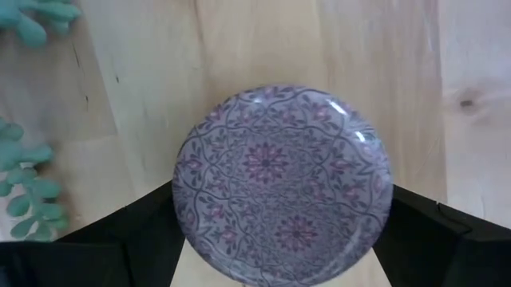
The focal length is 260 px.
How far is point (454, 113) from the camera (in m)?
0.100
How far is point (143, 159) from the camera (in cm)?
11.1
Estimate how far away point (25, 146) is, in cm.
11.2
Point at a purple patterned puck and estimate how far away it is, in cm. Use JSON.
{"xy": [283, 186], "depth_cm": 7.2}
